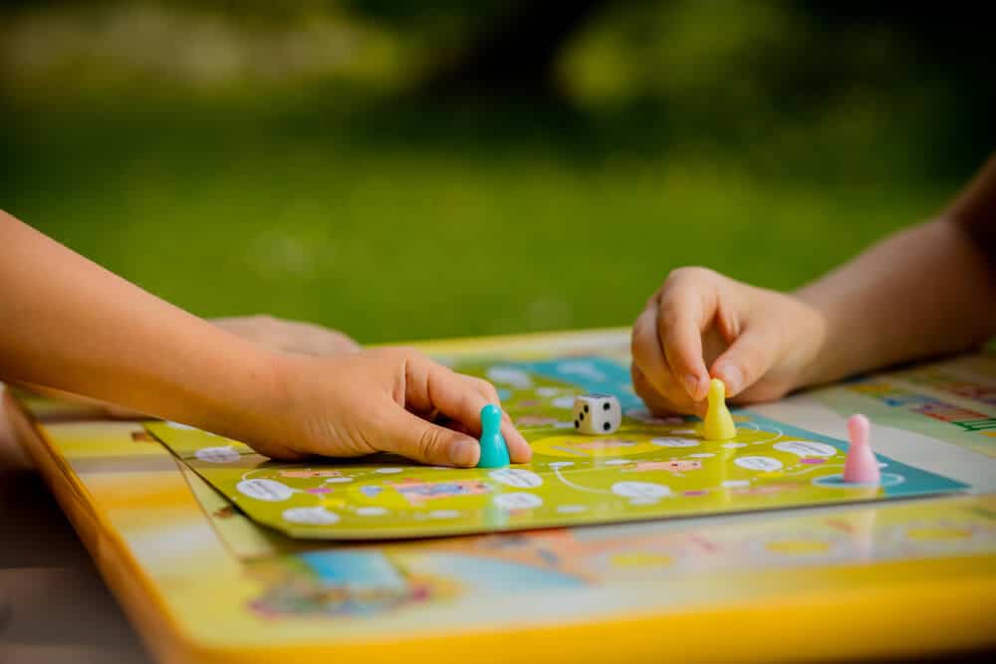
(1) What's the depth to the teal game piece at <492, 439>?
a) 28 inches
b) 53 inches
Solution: a) 28 inches
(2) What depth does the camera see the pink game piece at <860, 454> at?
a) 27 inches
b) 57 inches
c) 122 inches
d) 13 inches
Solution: a) 27 inches
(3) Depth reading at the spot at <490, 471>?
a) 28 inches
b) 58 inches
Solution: a) 28 inches
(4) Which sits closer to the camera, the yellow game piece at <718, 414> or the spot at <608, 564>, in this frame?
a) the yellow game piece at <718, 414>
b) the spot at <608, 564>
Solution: b) the spot at <608, 564>
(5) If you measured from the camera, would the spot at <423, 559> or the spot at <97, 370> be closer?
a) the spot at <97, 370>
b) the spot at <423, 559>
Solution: b) the spot at <423, 559>
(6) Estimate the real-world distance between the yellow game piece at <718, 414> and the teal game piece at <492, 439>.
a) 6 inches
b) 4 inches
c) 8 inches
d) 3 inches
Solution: b) 4 inches
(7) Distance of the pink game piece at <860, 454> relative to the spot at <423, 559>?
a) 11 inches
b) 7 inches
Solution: b) 7 inches
